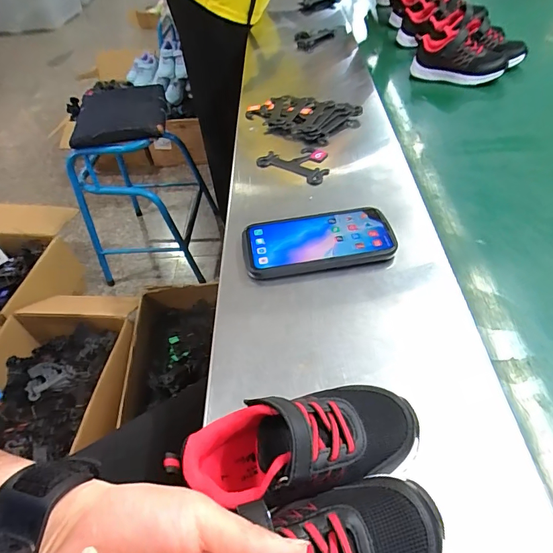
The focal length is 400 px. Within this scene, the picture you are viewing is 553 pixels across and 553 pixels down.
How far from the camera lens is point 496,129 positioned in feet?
2.115

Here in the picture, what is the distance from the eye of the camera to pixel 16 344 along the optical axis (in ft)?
3.370

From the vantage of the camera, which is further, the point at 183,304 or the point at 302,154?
the point at 183,304

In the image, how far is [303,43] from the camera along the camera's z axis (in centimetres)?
85.6

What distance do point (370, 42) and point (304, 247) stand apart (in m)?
0.877

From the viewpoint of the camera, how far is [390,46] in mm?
944

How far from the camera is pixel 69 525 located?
0.650 feet

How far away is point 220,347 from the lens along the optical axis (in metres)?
0.376

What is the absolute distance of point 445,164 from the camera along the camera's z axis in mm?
585

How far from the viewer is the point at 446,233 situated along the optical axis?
1.588 feet

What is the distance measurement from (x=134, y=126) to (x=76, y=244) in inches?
26.97

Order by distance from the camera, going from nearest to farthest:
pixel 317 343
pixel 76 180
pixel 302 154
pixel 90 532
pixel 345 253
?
1. pixel 90 532
2. pixel 317 343
3. pixel 345 253
4. pixel 302 154
5. pixel 76 180

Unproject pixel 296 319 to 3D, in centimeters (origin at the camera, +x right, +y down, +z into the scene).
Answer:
(1.9, 4.1, 38.9)

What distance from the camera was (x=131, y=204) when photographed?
5.510 ft

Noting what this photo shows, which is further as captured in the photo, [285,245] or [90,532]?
[285,245]

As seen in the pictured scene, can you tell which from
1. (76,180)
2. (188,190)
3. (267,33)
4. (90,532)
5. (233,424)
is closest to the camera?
(90,532)

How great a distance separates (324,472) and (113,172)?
1.734 m

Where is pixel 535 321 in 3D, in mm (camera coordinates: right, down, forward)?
(258, 45, 404)

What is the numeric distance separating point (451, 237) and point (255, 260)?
23.8 cm

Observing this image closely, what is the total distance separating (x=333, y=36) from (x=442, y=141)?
42.8 cm

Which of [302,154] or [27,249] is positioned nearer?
[302,154]

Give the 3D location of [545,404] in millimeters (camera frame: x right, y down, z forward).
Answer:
(228, 108, 342)

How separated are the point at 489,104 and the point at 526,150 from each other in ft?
0.489
